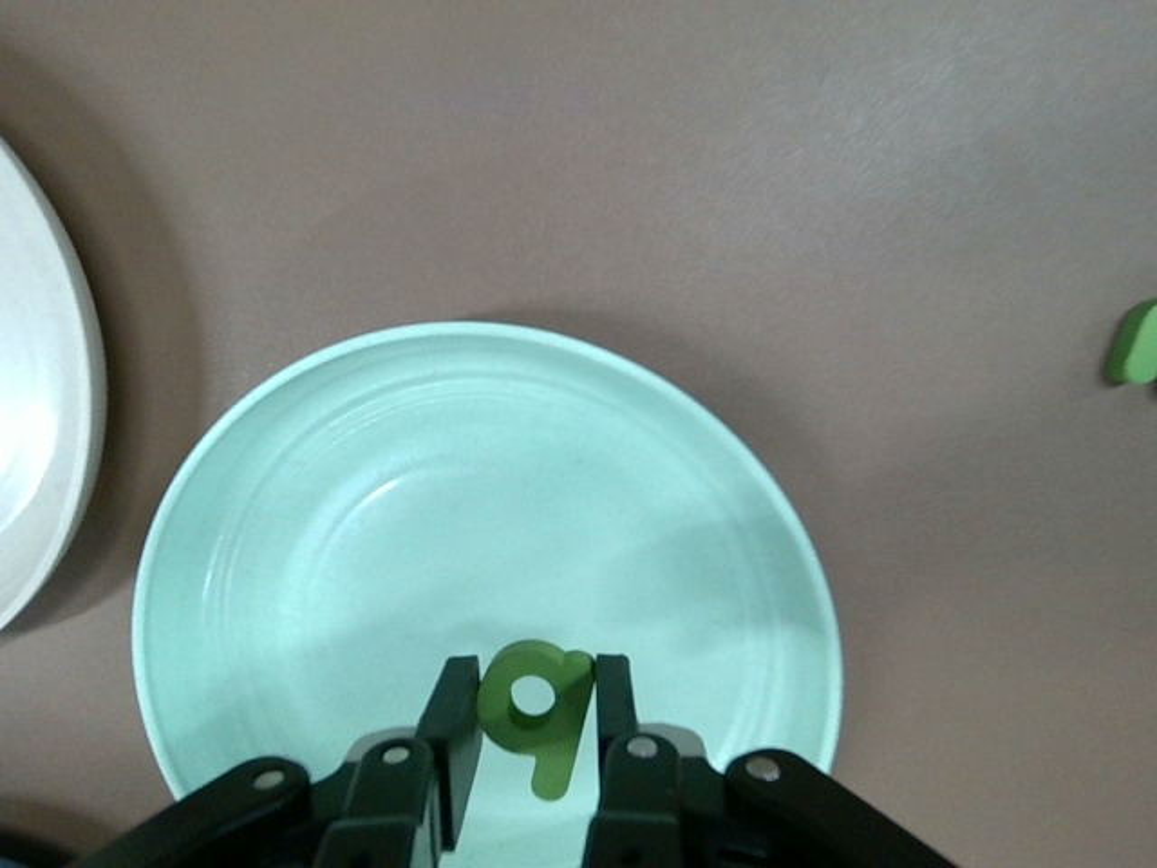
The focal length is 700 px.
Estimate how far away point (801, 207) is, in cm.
19.3
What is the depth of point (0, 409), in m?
0.22
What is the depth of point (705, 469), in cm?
18.7
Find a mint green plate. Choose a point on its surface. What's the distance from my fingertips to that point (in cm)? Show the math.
Where the fingertips would meet: pixel (536, 691), depth ≈ 16.4 cm
Mint green plate: pixel (440, 489), depth ≈ 20.7 cm
Forward = object depth - fingertip depth = 20.7 - 16.4 = 4.3 cm
Right of the fingertips ≈ -3.1 cm
Down from the fingertips ≈ -4.4 cm
Distance = sqrt(forward^2 + right^2 + down^2) = sqrt(4.3^2 + (-3.1)^2 + (-4.4)^2) = 6.9 cm
